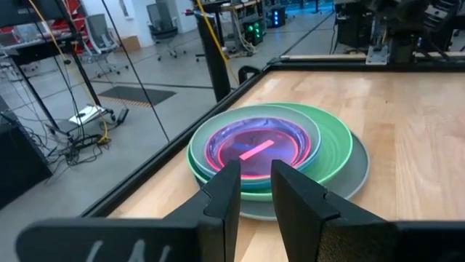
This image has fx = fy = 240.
How far is the large grey plate @ (346,184) from the fingertips, broken down into sideways, up-down and forward-back? -> 126mm right; 101mm down; 151mm forward
How far off are the gripper fingertips from the large green plate @ (330,162)? -> 230mm
